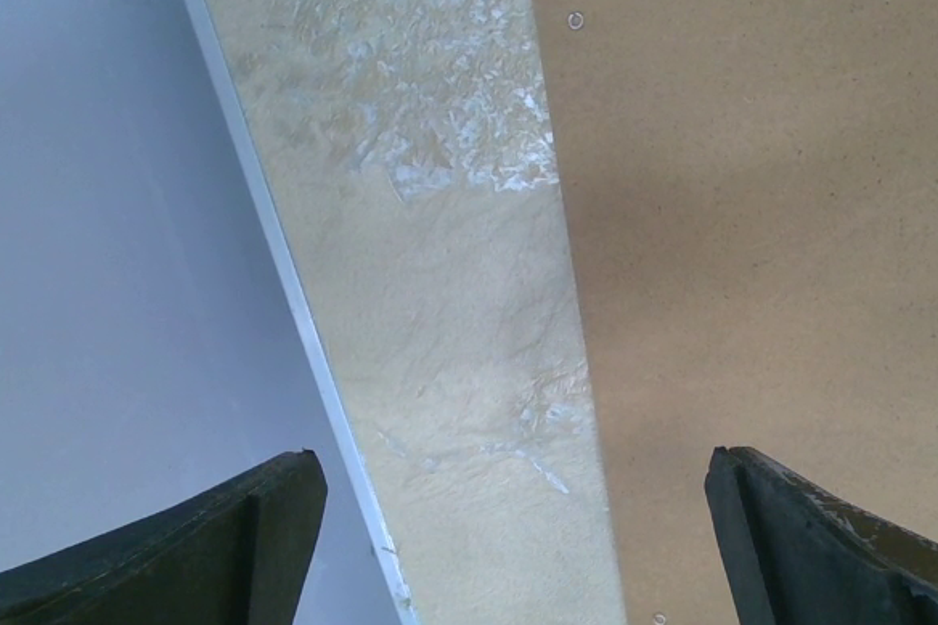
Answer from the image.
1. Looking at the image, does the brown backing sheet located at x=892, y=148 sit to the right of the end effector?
Yes.
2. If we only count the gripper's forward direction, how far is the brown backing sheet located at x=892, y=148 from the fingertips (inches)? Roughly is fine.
3
